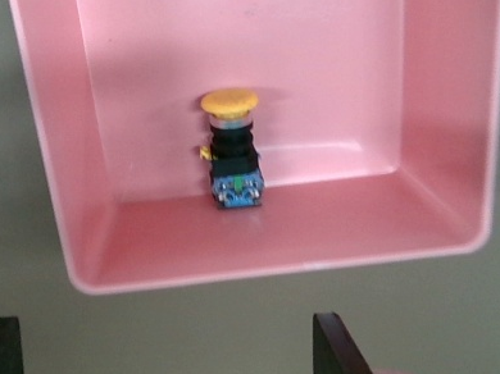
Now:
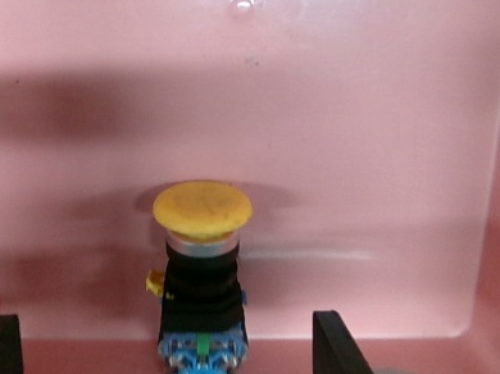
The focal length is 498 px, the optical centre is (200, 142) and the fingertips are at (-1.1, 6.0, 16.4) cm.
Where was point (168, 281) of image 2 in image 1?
[213, 148]
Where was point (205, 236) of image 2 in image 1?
[233, 115]
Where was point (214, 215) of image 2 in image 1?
[237, 102]
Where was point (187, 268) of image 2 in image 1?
[224, 137]
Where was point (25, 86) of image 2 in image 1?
[115, 46]
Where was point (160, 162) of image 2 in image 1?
[200, 79]
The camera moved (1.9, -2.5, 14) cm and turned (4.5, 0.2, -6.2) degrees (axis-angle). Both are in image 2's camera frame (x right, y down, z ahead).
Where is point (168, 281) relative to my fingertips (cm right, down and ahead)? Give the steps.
In image 1: (213, 148)
Lens distortion: small
Corrected for the turn = (213, 148) rotated by (-4.5, -0.2, 6.2) degrees = (208, 188)
Parallax in y = 188 - 281 = -93 px
Pixels from centre = 188 - 142 = 46 px
Depth = (focal length × move down - pixels from centre × move ahead) / parallax = (498 × (-2.5) - 46 × 14) / (-93) = (-1245 - 644) / (-93) = -1889 / (-93) = 20.3 cm
Right of the camera = (x - centre x) × depth / focal length = (168 - 200) × 20.3 / 498 = -1.3 cm
Down from the camera = (y - centre y) × depth / focal length = (281 - 142) × 20.3 / 498 = 5.7 cm
From the fingertips = (right, down, depth) - fingertips = (-1.3, 5.7, 20.3) - (-1.1, 6.0, 16.4) = (-0.2, -0.3, 3.9) cm
Would closing now pinch that exact spot? no
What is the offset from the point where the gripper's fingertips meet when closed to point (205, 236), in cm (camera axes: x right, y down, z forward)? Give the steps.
In image 1: (233, 115)
Lens distortion: small
Corrected for the turn = (233, 115) rotated by (-4.5, -0.2, 6.2) degrees = (232, 158)
Parallax in y = 158 - 236 = -78 px
Pixels from centre = 158 - 142 = 16 px
Depth = (focal length × move down - pixels from centre × move ahead) / parallax = (498 × (-2.5) - 16 × 14) / (-78) = (-1245 - 224) / (-78) = -1469 / (-78) = 18.8 cm
Right of the camera = (x - centre x) × depth / focal length = (205 - 200) × 18.8 / 498 = 0.2 cm
Down from the camera = (y - centre y) × depth / focal length = (236 - 142) × 18.8 / 498 = 3.5 cm
From the fingertips = (right, down, depth) - fingertips = (0.2, 3.5, 18.8) - (-1.1, 6.0, 16.4) = (1.3, -2.5, 2.4) cm
Would closing now pinch that exact spot? no
